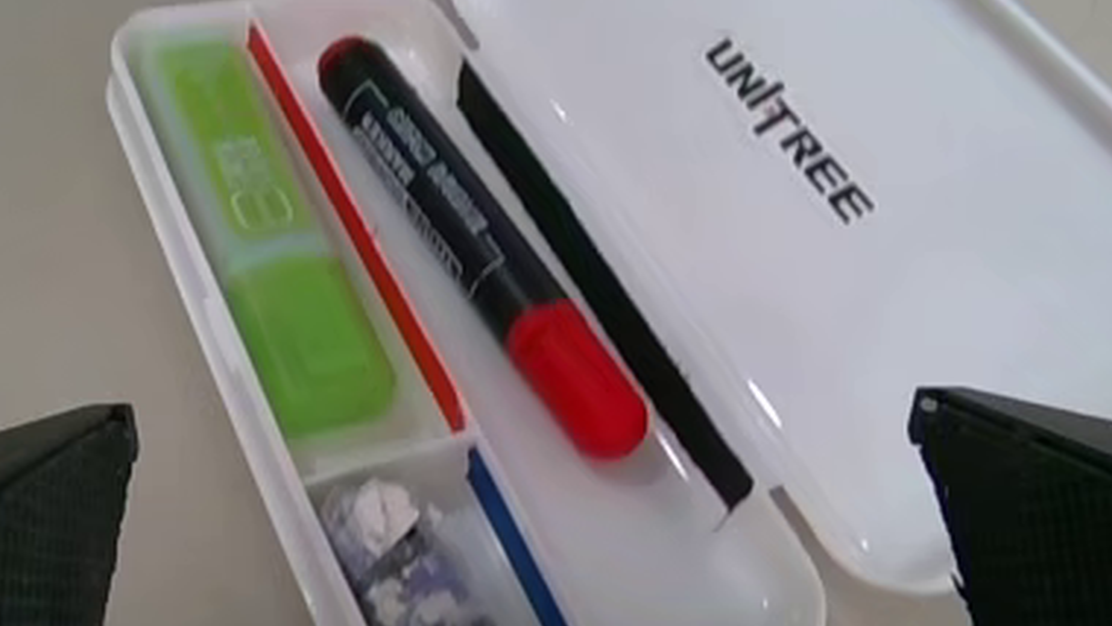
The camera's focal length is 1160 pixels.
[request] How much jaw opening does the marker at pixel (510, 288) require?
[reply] 18 mm
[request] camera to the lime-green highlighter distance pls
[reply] 242 mm
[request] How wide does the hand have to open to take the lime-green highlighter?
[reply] 26 mm
